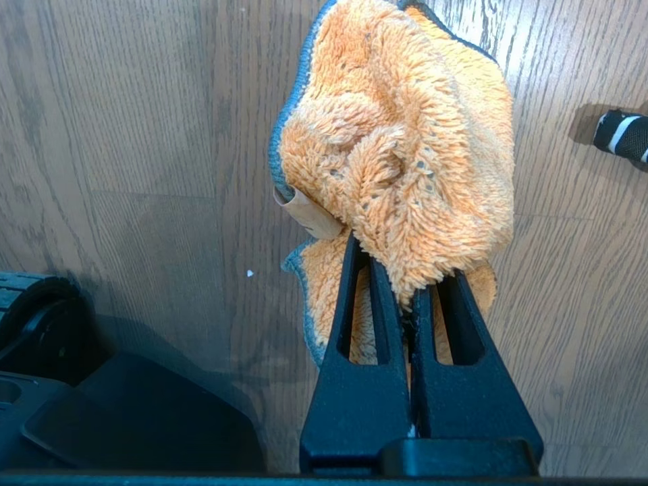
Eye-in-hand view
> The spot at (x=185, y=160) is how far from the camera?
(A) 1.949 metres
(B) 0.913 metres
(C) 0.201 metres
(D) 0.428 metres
D
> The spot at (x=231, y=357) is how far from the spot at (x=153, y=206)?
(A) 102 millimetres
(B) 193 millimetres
B
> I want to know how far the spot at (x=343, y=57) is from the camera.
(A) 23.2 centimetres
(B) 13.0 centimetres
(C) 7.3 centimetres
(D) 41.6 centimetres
B
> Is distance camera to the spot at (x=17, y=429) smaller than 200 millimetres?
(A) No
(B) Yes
A
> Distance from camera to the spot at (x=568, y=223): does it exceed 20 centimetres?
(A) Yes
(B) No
A
